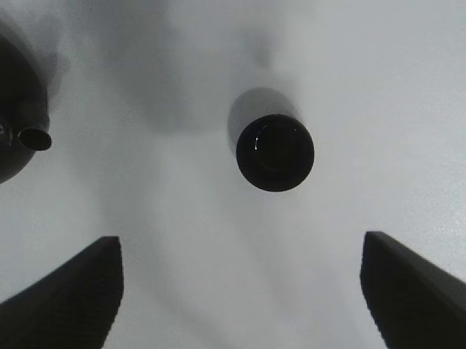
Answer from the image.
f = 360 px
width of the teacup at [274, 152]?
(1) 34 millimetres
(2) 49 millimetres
2
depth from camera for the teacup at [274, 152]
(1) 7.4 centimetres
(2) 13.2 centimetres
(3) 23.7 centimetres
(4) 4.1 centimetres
3
